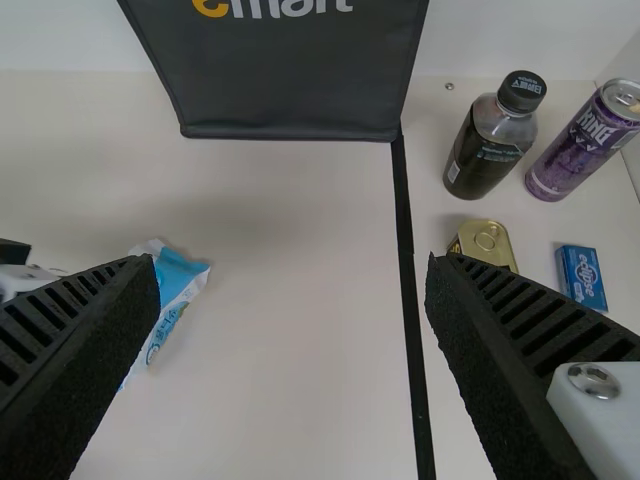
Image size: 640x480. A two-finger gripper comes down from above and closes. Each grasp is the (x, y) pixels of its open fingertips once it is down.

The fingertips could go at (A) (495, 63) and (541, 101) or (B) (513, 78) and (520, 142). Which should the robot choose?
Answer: B

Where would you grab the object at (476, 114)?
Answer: [[473, 85], [552, 127]]

